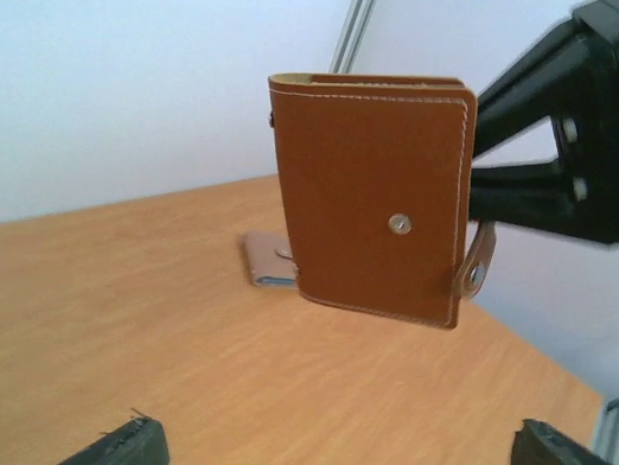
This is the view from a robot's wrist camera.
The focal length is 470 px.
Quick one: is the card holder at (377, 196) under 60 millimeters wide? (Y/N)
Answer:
N
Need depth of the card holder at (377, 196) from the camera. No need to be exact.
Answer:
17 centimeters or so.
